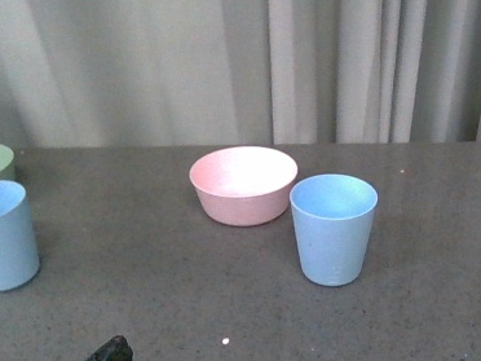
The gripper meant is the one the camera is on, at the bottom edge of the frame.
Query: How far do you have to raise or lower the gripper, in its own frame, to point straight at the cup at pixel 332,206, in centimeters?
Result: 15.7 cm down
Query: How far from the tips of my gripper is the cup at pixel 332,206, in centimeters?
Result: around 40.0 cm
